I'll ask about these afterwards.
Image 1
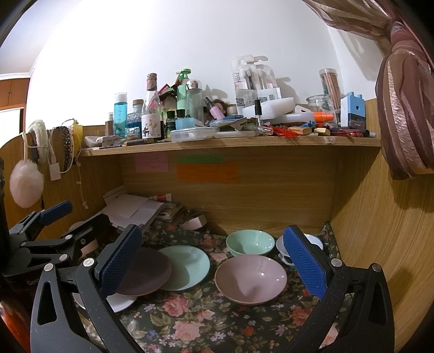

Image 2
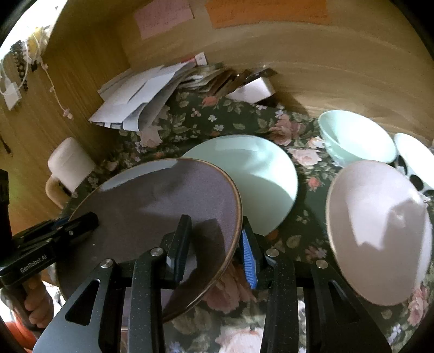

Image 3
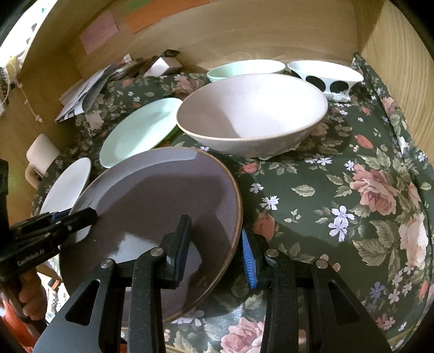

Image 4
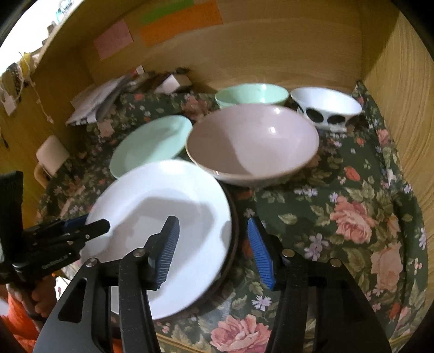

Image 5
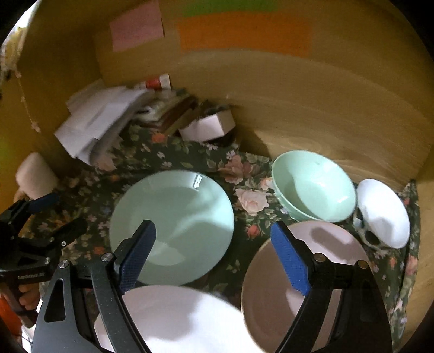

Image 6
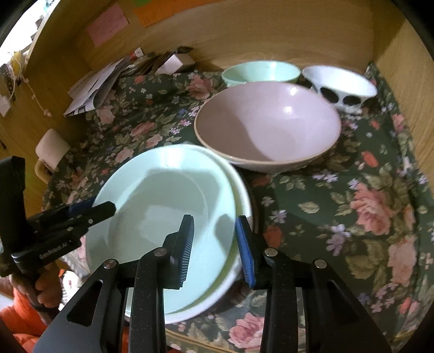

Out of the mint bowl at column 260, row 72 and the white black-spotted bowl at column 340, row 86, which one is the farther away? mint bowl
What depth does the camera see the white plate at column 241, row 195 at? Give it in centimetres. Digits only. 13.8
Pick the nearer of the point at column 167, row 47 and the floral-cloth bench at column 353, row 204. floral-cloth bench at column 353, row 204
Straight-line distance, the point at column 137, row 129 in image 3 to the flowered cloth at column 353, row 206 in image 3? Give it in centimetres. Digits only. 35.4
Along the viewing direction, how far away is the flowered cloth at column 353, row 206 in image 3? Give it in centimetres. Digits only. 9.8
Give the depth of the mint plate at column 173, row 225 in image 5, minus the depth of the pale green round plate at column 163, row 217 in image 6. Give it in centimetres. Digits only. 6.2
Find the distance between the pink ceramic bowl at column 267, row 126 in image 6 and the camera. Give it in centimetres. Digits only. 20.8
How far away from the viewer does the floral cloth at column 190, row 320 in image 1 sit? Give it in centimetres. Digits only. 25.0
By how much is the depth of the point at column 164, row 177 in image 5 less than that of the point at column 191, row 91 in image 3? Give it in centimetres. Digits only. 4.3
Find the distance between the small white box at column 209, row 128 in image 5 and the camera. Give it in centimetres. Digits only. 23.7
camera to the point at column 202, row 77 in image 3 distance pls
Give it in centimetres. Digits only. 30.5
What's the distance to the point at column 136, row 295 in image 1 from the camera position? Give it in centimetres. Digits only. 27.0
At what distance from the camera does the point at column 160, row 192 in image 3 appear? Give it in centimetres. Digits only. 16.3
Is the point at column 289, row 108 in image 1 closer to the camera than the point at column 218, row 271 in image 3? No.
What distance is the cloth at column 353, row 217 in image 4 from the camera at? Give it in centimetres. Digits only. 13.0
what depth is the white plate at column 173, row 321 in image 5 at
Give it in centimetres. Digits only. 13.5
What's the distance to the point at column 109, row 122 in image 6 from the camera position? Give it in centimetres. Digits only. 34.5
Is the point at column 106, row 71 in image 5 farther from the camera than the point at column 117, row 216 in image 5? Yes.
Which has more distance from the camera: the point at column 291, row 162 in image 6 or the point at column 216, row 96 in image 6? point at column 216, row 96 in image 6
